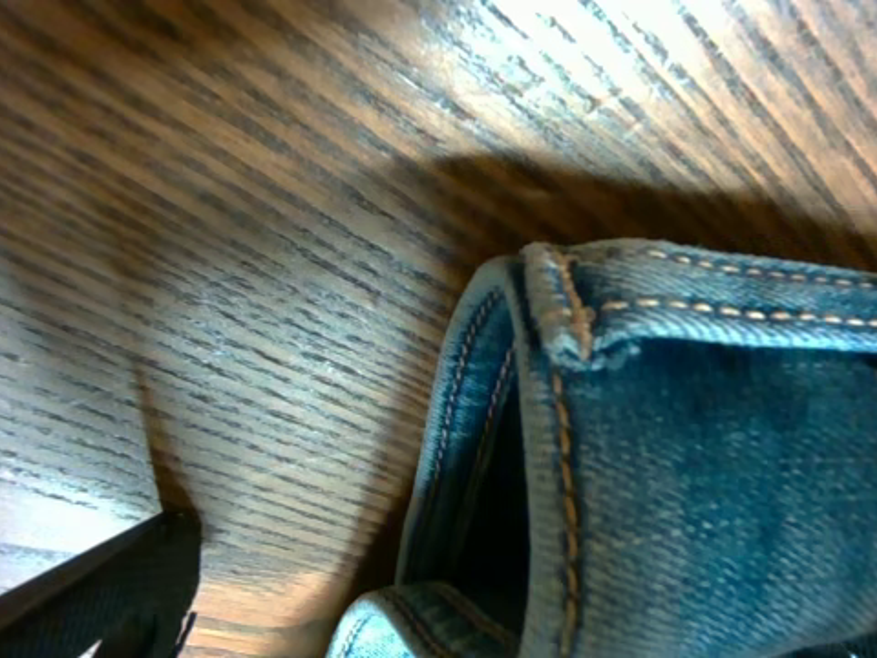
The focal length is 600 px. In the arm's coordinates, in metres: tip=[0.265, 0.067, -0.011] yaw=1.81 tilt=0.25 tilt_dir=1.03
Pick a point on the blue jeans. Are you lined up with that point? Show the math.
Blue jeans: at (740, 446)
Going straight down, the gripper lands at: (470, 540)
Gap right in the picture ≈ 0.024 m
Gap up in the picture ≈ 0.039 m
Picture right, in the arm's axes = (cos(yaw), sin(yaw)) = (cos(1.81), sin(1.81)) = (-0.237, 0.972)
Picture up, in the arm's axes = (-sin(yaw), cos(yaw)) = (-0.972, -0.237)
Move = gap right × picture right + gap up × picture up = 0.024 × (-0.237, 0.972) + 0.039 × (-0.972, -0.237) = (-0.044, 0.014) m
Goal = tip + move = (0.265, 0.067) + (-0.044, 0.014) = (0.221, 0.081) m
Length of the move = √((-0.044)² + 0.014²) = 0.046 m
Lined up (within 0.02 m)? 0.046 ≥ 0.02, so no
